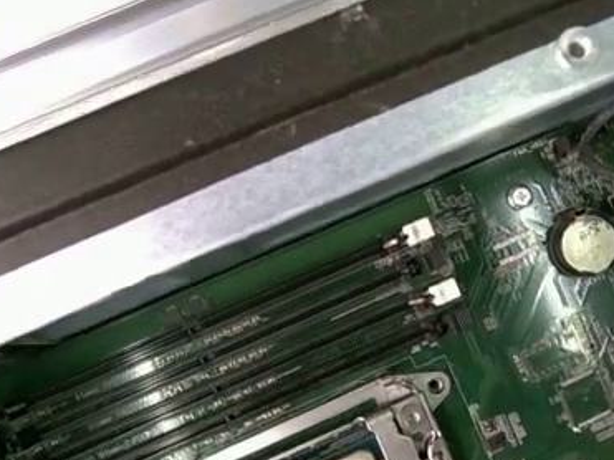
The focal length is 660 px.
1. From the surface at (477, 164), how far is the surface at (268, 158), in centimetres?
16.4cm
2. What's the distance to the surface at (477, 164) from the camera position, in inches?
8.8in
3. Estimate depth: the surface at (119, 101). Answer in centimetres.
7.1cm
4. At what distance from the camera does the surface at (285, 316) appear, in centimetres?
21.6cm
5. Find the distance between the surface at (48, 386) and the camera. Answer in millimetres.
214mm
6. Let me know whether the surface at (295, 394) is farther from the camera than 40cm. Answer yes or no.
no
